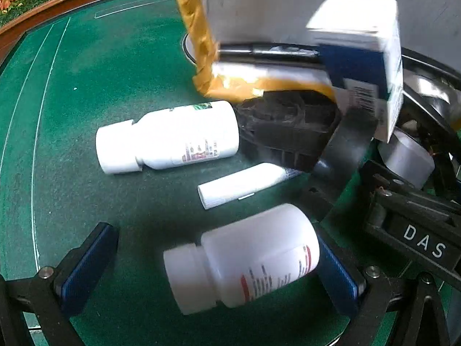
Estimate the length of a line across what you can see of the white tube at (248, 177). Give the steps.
Physical size ≈ 1.5 cm
Endpoints: (245, 169), (254, 193)
Apparent size = √((254 − 245)² + (193 − 169)²) = 26 px
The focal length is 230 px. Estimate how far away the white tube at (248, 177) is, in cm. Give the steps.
Distance from the camera = focal length × physical size / apparent size = 230 × 1.5 / 26 = 13.3 cm
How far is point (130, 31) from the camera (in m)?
0.27
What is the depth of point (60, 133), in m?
0.16
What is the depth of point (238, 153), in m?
0.15
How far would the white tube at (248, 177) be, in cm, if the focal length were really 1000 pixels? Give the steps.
Distance from the camera = focal length × physical size / apparent size = 1000 × 1.5 / 26 = 57.7 cm
